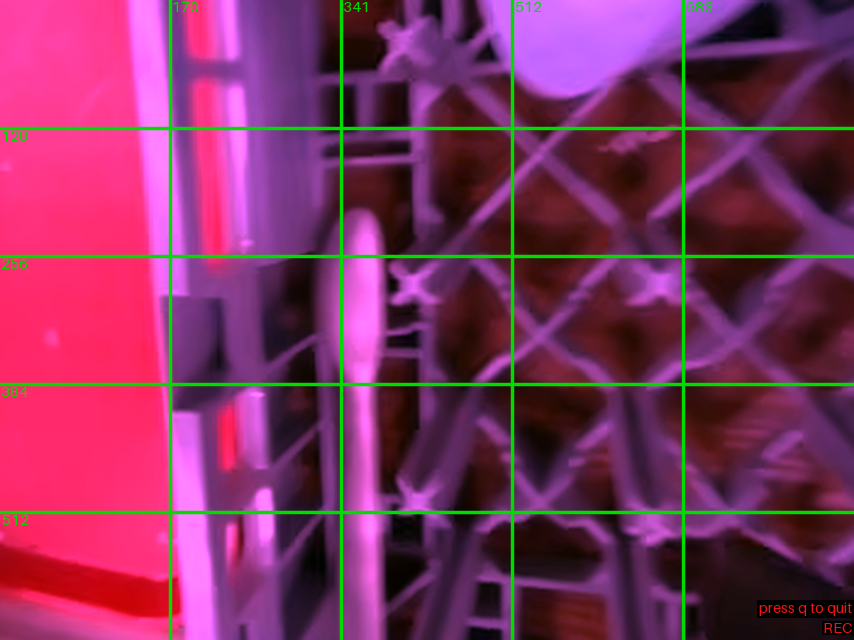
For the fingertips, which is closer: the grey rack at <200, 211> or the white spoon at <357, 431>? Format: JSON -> {"value": "grey rack"}
